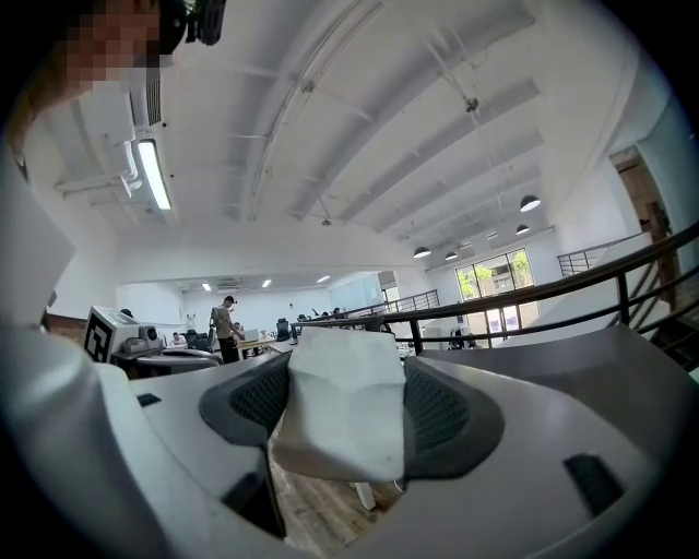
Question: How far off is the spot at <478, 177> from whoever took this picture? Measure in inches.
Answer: 134.6 inches

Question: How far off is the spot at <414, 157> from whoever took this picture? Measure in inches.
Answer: 120.6 inches

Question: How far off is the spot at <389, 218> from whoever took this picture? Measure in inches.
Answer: 222.2 inches

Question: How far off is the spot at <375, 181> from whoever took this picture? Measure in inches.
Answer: 148.8 inches

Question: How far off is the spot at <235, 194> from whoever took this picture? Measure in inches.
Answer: 110.9 inches

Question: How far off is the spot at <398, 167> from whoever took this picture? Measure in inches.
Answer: 132.2 inches

